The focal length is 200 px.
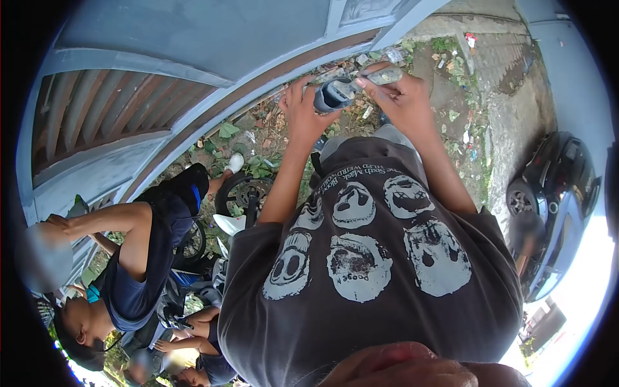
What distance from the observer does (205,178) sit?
3.035 ft

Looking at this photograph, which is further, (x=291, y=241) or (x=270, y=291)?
(x=291, y=241)

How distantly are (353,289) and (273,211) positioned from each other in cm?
28.2

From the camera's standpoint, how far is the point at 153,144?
0.71m

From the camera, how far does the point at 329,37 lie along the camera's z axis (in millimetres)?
657

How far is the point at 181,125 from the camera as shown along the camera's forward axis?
785mm

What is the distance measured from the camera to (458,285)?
161 mm

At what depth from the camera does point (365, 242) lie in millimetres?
261

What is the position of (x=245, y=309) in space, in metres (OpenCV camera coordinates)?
(-0.098, 0.158, 0.220)

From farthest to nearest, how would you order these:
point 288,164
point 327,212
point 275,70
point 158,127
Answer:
point 275,70 → point 158,127 → point 288,164 → point 327,212

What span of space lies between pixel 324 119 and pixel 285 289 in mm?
330

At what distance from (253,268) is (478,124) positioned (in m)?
2.12

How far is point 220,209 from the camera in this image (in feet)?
3.85

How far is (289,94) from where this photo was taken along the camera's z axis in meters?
0.37

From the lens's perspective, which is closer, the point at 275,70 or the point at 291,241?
the point at 291,241

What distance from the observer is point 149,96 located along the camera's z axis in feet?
1.32

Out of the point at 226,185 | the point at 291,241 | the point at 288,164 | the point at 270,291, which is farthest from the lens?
the point at 226,185

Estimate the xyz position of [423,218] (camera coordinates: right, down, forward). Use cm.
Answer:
(15.1, 3.9, 25.4)

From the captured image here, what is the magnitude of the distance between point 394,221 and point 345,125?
1238mm

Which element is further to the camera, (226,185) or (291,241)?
(226,185)

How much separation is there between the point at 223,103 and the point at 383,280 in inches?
44.35

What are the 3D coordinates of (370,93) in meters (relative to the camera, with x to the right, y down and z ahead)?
(0.073, -0.135, 0.244)

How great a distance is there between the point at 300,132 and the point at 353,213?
0.643 ft
